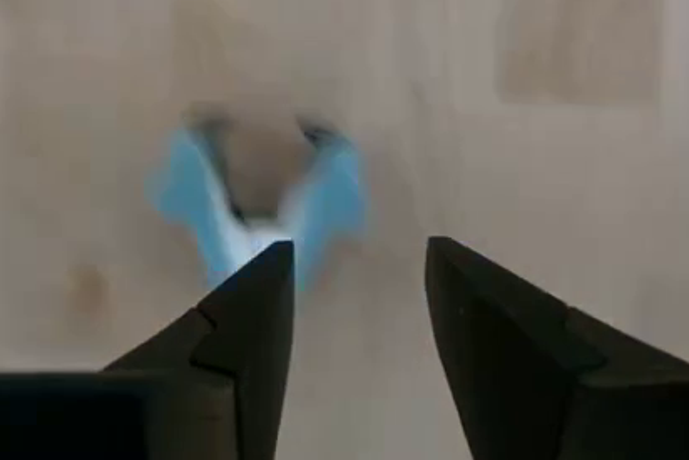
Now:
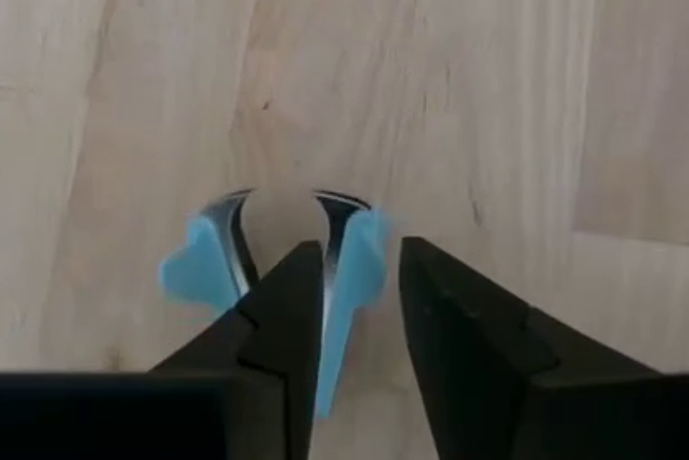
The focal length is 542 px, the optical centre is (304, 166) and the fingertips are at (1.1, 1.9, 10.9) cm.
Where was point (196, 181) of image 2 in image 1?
[148, 91]
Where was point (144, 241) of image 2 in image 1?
[103, 157]
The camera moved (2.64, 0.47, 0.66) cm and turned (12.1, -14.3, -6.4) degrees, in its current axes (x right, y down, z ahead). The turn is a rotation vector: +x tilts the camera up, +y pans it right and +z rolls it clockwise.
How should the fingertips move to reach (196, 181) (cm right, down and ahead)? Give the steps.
Match in image 1: (148, 91)
Lens distortion: small
With the camera's turn undone = (148, 91) rotated by (-12.1, 14.3, 6.4) degrees = (291, 198)
Shift in x = 291 - 196 = 95 px
Pixels from centre = 291 - 304 = -13 px
Depth = (focal length * move right - pixels from centre * move ahead) / shift = (542 * 2.64 - (-13) * 0.66) / 95 = (1430.88 - (-8.58)) / 95 = 1439.46 / 95 = 15.2 cm
Right of the camera = (x - centre x) * depth / focal length = (196 - 304) * 15.2 / 542 = -3.0 cm
Down from the camera = (y - centre y) * depth / focal length = (181 - 166) * 15.2 / 542 = 0.4 cm
Offset = (right, down, depth) - fingertips = (-3.0, 0.4, 15.2) - (1.1, 1.9, 10.9) = (-4.1, -1.5, 4.3) cm
If I closed now, would that point be between the fingertips? no
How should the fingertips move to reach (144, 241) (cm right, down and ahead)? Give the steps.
Match in image 1: (103, 157)
Lens distortion: small
With the camera's turn undone = (103, 157) rotated by (-12.1, 14.3, 6.4) degrees = (241, 256)
Shift in x = 241 - 144 = 97 px
Pixels from centre = 241 - 304 = -63 px
Depth = (focal length * move right - pixels from centre * move ahead) / shift = (542 * 2.64 - (-63) * 0.66) / 97 = (1430.88 - (-41.58)) / 97 = 1472.46 / 97 = 15.2 cm
Right of the camera = (x - centre x) * depth / focal length = (144 - 304) * 15.2 / 542 = -4.5 cm
Down from the camera = (y - centre y) * depth / focal length = (241 - 166) * 15.2 / 542 = 2.1 cm
Offset = (right, down, depth) - fingertips = (-4.5, 2.1, 15.2) - (1.1, 1.9, 10.9) = (-5.6, 0.2, 4.3) cm
If I closed now, would that point be between the fingertips? no
